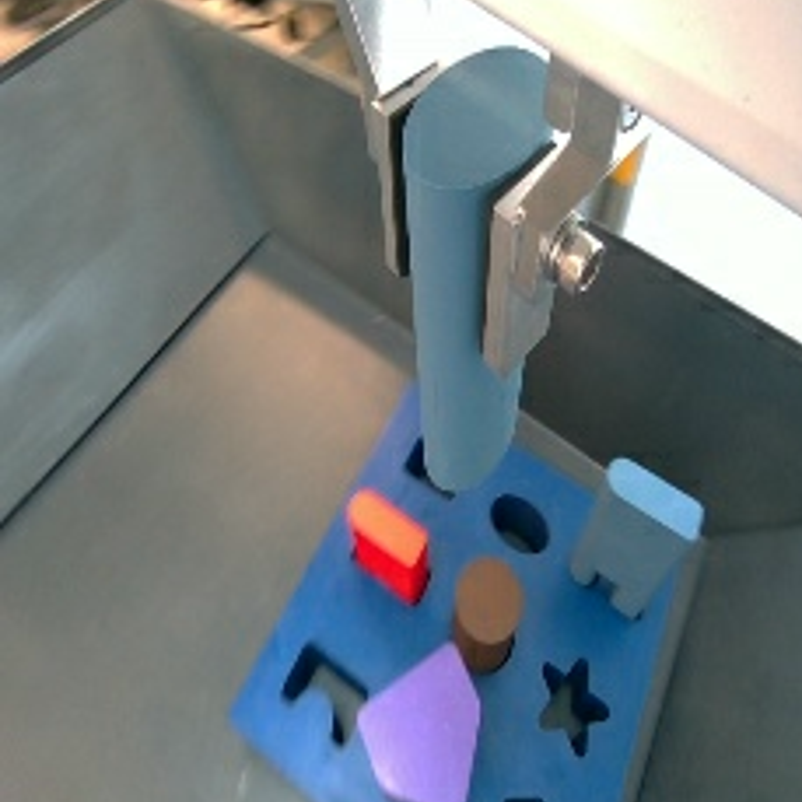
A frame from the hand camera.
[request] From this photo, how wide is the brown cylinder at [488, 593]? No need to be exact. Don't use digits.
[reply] thirty-seven millimetres
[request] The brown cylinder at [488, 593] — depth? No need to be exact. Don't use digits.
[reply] three hundred twenty-nine millimetres
